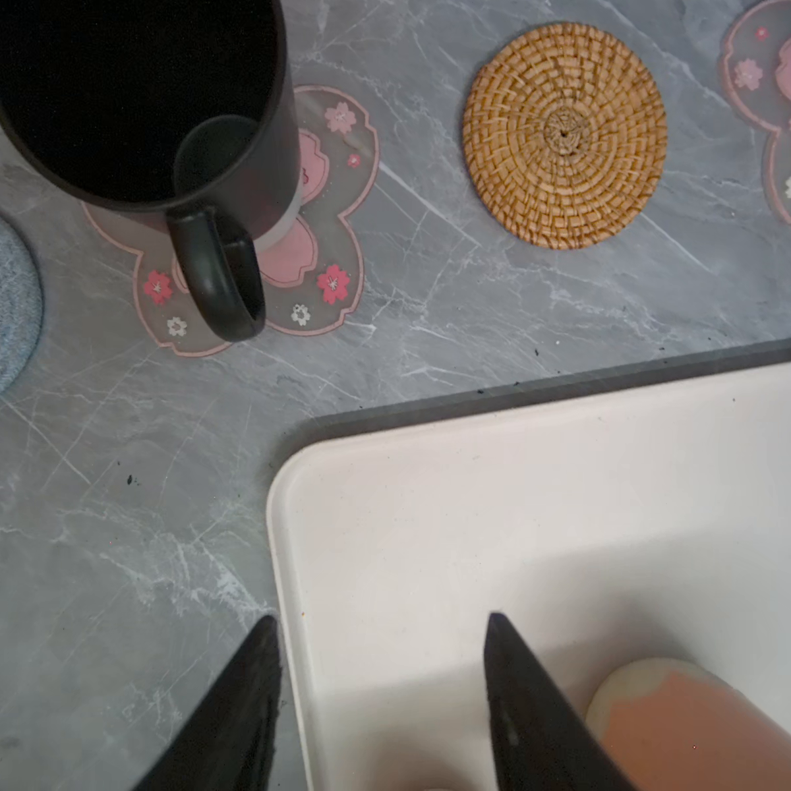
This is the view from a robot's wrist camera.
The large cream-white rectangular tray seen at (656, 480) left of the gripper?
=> nope
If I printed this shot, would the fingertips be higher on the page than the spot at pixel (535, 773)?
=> yep
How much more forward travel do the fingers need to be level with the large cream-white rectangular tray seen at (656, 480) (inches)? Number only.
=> 5.1
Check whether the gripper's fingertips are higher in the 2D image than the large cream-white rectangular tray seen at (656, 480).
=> nope
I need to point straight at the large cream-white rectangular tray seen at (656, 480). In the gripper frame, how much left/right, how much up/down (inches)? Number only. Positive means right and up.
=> (5.9, -2.4)
